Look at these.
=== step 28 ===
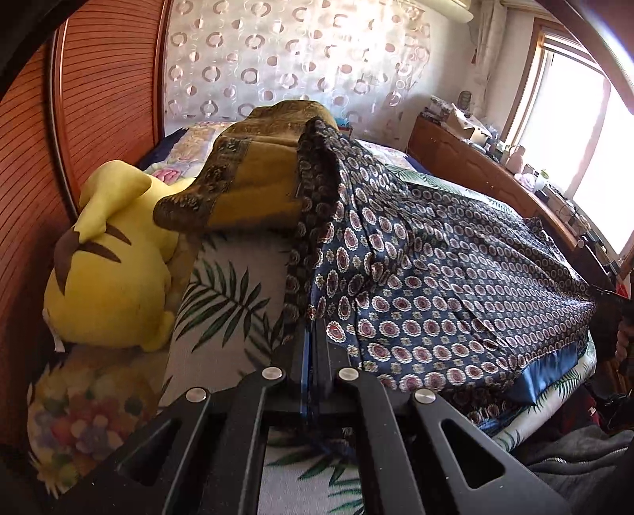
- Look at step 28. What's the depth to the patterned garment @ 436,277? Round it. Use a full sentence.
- In camera coordinates, the patterned garment @ 436,277 has a depth of 21 centimetres.
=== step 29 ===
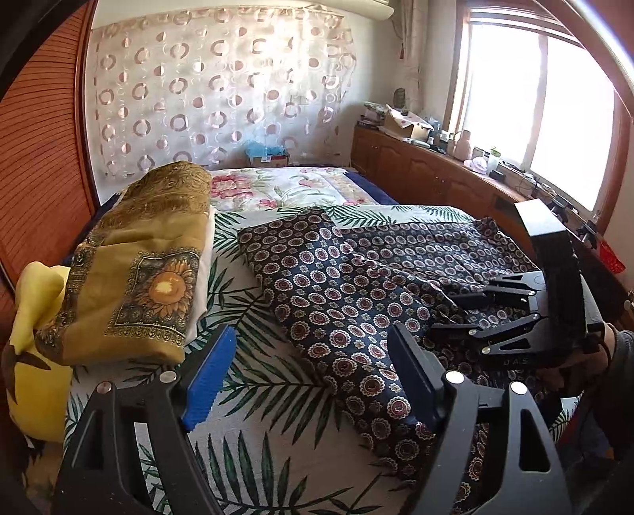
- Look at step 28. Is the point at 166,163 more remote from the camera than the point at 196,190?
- yes
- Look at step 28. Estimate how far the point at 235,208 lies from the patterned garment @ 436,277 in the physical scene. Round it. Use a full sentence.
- distance from the patterned garment @ 436,277 to the point at 235,208 is roughly 19 centimetres
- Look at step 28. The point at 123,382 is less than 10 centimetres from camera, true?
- no
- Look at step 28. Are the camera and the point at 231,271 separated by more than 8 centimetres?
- yes
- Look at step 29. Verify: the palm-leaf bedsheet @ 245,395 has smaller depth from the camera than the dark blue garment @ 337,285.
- yes
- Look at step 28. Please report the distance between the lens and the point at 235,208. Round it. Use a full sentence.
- Relative to the camera, the point at 235,208 sits at a depth of 19 centimetres.
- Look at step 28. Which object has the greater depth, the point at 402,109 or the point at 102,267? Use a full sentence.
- Given the point at 402,109 and the point at 102,267, the farther one from the lens is the point at 402,109.
